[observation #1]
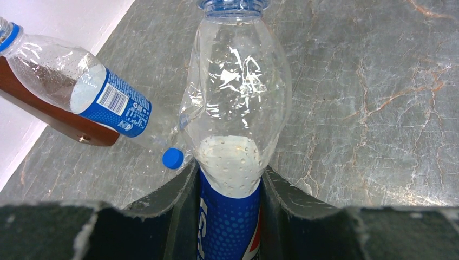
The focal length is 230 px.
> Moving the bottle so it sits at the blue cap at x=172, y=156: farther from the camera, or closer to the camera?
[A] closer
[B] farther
B
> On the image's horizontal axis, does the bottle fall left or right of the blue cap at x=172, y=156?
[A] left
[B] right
A
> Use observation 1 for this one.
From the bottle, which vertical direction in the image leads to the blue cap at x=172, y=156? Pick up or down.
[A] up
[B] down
B
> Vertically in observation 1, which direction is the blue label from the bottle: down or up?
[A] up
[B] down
B
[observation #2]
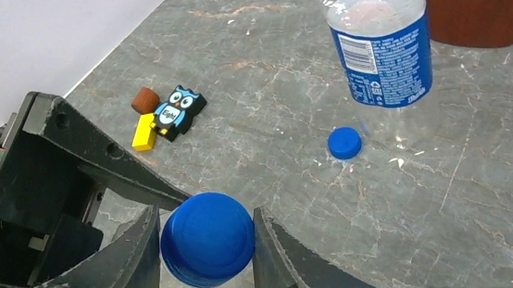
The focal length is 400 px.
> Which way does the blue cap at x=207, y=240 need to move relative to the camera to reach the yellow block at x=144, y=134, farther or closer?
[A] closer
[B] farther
B
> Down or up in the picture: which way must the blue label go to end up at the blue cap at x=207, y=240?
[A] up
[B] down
B
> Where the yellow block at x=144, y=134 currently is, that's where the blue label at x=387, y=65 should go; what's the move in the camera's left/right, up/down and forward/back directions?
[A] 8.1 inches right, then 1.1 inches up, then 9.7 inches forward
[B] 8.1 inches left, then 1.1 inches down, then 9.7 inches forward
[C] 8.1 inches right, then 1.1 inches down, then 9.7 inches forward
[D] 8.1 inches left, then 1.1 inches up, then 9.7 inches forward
B
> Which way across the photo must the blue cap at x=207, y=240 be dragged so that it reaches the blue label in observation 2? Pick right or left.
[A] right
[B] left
A
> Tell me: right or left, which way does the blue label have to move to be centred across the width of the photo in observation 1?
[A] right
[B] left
A
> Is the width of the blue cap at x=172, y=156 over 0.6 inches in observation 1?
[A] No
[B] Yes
B
